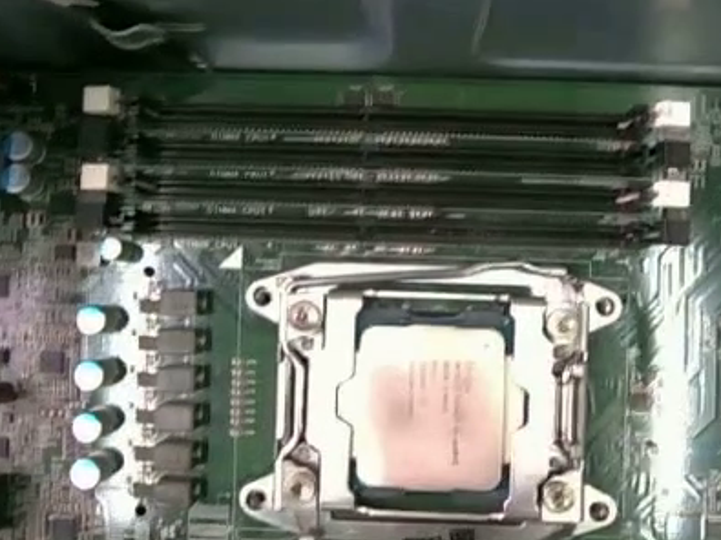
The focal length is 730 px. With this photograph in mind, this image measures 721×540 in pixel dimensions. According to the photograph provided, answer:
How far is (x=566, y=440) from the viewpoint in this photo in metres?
0.19

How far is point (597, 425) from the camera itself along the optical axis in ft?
0.64

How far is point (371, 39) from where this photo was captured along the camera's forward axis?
18.7cm

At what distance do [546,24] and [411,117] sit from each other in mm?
45

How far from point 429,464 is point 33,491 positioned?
110 millimetres

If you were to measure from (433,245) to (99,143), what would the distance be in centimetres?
9.1

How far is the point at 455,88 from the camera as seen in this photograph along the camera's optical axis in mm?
200

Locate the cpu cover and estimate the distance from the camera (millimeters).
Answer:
(557, 369), 189 millimeters

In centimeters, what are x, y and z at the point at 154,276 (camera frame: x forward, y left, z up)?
(20.3, 5.7, -0.2)

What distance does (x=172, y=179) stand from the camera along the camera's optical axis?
0.20 metres

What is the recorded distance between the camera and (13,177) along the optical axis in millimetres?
199

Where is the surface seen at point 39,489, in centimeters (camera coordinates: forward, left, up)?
(20.2, 8.9, -6.1)

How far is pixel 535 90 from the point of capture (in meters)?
0.20

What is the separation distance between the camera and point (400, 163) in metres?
0.20

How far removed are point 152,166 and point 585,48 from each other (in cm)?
11.9
